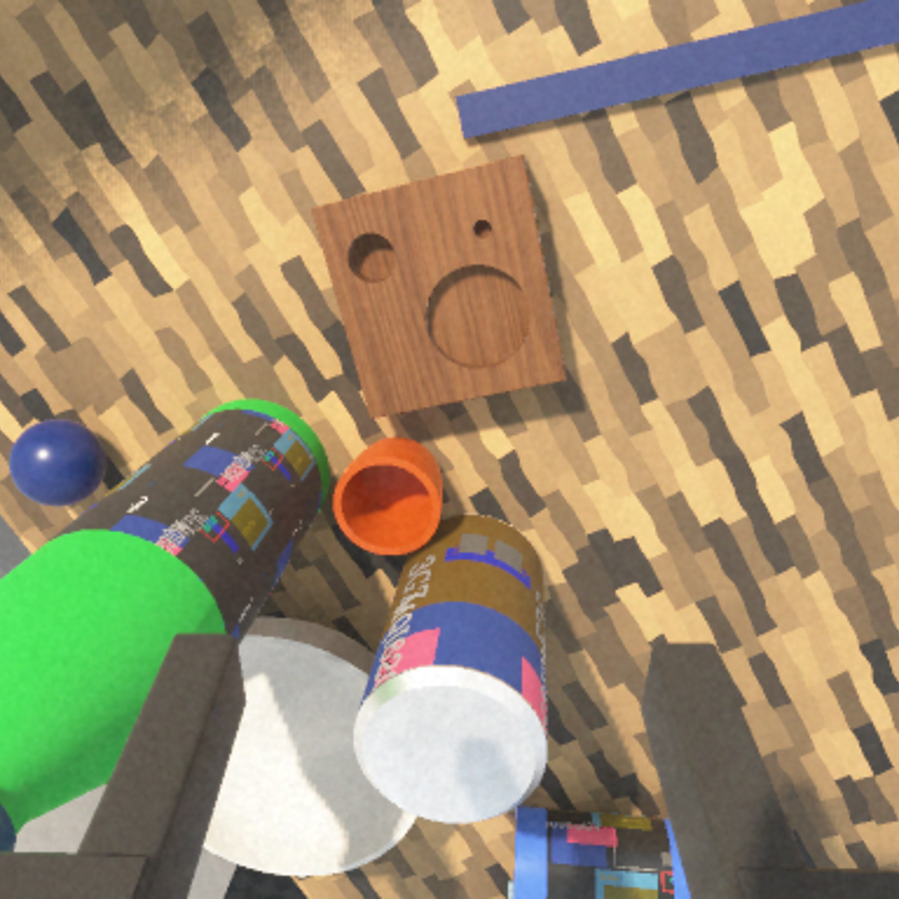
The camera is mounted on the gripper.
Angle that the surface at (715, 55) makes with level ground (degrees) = 0 degrees
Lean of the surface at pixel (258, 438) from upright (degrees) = 0 degrees
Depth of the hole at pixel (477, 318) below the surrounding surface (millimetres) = 6 mm
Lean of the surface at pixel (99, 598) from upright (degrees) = 26 degrees
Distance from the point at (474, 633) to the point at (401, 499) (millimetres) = 104 mm
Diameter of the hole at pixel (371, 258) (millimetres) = 19 mm
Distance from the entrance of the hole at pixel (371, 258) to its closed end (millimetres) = 9 mm
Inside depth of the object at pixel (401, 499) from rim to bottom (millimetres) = 31 mm
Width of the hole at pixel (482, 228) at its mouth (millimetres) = 7 mm
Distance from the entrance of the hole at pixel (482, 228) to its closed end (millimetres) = 6 mm
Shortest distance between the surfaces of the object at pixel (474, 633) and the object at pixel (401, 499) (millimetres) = 4 mm
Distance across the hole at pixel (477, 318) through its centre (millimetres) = 41 mm
